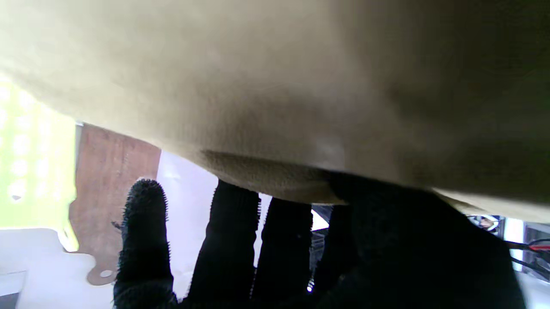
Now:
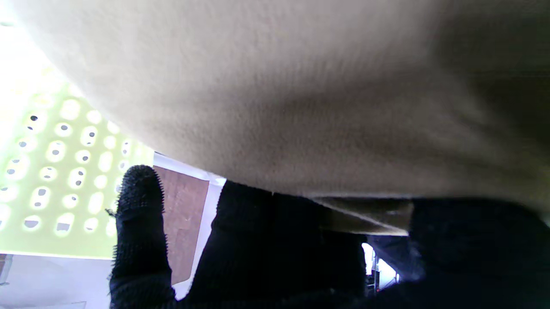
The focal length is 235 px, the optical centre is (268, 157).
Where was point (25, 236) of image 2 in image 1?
out of view
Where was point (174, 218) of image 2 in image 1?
[124, 182]
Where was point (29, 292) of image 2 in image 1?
out of view
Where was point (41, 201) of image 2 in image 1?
out of view
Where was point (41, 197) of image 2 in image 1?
out of view
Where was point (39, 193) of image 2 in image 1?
out of view
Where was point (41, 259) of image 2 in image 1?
out of view
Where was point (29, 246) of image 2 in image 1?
out of view
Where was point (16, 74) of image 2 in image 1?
out of view
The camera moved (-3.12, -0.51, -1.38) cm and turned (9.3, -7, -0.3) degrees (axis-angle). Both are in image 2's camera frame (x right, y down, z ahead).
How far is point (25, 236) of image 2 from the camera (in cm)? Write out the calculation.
Match in image 1: out of view, so can't triangulate
Depth by eye: about 15.5 cm
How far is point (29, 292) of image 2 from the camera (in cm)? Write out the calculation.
Match in image 1: out of view, so can't triangulate
Depth by eye: about 33.5 cm
